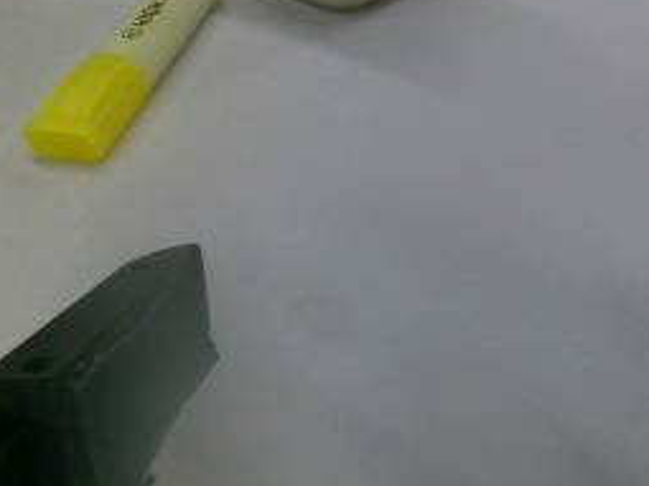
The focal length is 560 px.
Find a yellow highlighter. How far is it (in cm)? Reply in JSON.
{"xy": [77, 123], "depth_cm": 16.8}
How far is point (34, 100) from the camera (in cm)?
19.7
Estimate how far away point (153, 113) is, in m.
0.19
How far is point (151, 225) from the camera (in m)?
0.16
